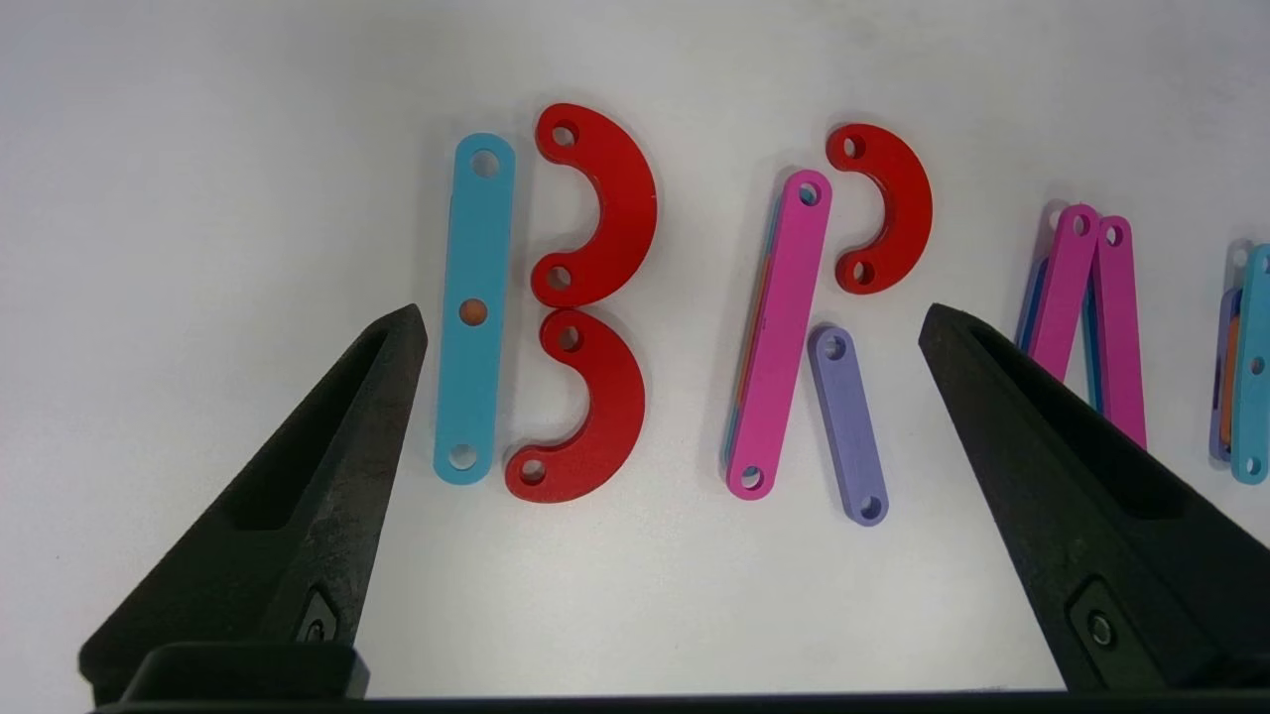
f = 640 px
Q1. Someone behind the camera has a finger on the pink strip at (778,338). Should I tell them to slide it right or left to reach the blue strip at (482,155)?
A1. left

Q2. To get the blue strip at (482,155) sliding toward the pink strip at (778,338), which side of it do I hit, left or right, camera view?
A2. left

